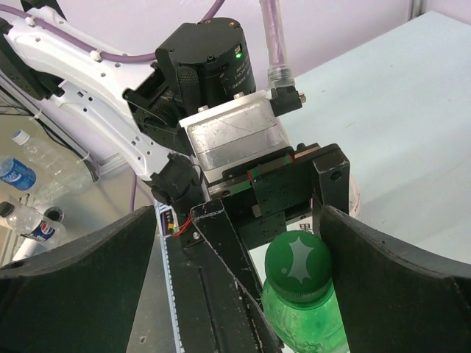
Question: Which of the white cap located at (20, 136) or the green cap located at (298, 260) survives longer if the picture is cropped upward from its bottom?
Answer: the white cap

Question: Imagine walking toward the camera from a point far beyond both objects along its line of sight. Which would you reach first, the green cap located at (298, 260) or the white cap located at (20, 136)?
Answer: the white cap

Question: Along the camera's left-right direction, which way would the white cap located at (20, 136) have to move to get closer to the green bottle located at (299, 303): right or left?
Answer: right

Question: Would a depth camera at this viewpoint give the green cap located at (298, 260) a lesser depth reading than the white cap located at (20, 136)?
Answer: yes

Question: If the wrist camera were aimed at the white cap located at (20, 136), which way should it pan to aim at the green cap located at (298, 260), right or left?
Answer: right

